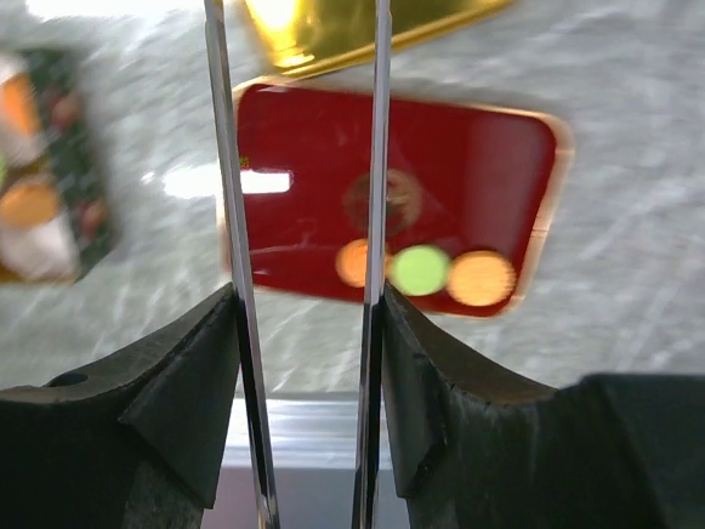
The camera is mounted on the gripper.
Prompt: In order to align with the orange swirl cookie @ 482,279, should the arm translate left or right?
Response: right

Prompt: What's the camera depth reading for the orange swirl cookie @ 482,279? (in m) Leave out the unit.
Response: 0.379

